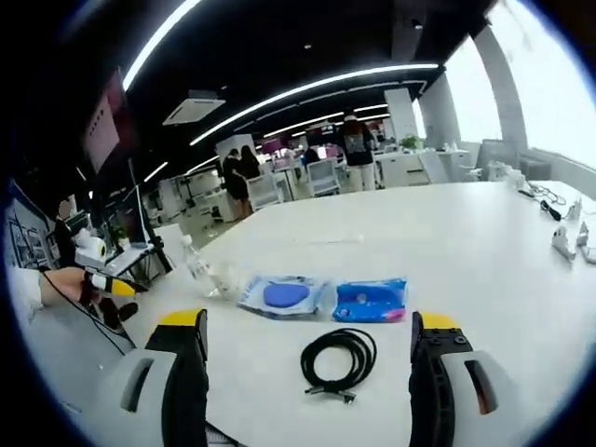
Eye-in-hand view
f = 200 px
### i need the depth for the disc packet near x=285, y=296
a. 23 centimetres
b. 41 centimetres
b

### Please tell me the depth of the point at x=375, y=231 as seen from the camera.
a. 251 centimetres
b. 157 centimetres
c. 61 centimetres
d. 98 centimetres
c

### whether the point at x=291, y=172 is farther from the viewer than the point at x=333, y=307
a. No
b. Yes
b

### Quick one: depth of the point at x=258, y=83?
a. 298 centimetres
b. 45 centimetres
c. 158 centimetres
d. 84 centimetres
a

